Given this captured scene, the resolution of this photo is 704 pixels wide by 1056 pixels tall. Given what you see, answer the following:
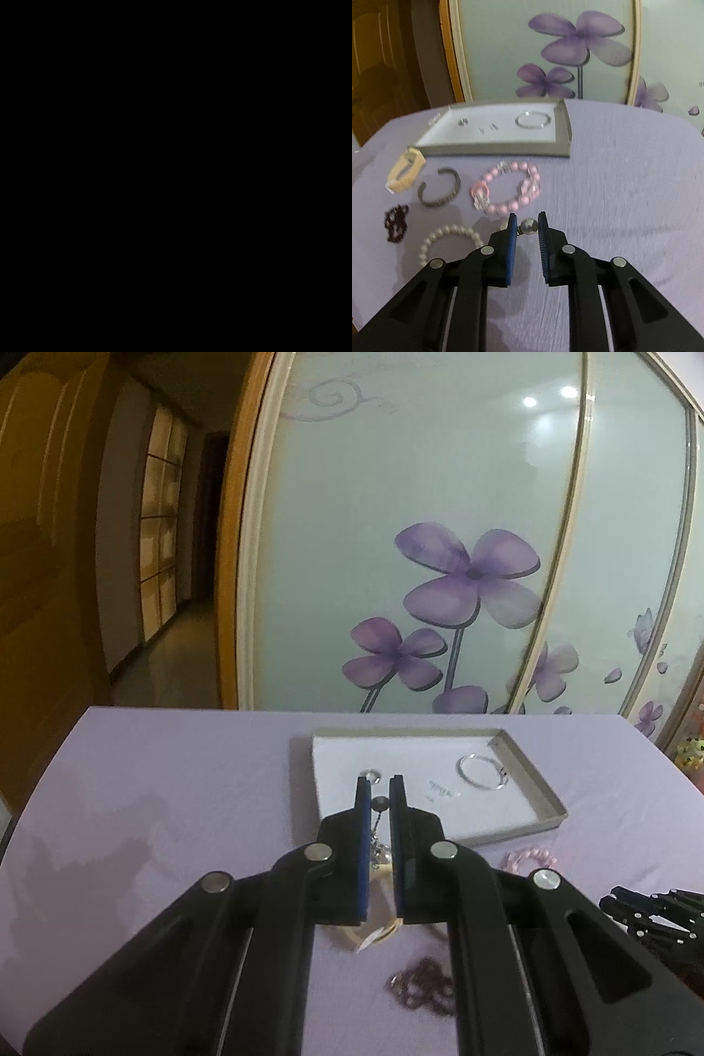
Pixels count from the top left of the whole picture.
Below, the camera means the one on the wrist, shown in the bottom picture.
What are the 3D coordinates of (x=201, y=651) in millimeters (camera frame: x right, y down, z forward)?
(-1232, -431, 2498)

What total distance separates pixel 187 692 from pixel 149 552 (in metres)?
1.278

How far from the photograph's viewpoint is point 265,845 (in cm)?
29.8

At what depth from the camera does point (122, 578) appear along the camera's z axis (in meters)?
1.725

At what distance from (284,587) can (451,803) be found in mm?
580

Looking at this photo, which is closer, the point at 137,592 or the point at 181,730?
the point at 181,730

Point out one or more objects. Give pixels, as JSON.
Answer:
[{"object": "small dangling trinket", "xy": [380, 804]}]

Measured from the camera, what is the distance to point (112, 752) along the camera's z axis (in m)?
0.363

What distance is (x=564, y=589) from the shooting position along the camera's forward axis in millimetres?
832

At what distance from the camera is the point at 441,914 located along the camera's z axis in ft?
0.211

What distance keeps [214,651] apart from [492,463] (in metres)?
2.425

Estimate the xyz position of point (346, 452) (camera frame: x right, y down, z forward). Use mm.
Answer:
(-23, -537, 565)

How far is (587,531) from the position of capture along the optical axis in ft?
2.388

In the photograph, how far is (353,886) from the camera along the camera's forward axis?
0.069 m

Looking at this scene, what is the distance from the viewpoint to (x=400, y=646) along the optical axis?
0.840 meters

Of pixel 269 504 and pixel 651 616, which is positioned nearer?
pixel 269 504

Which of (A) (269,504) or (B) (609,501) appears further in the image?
(B) (609,501)

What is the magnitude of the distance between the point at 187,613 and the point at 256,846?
3.531 m
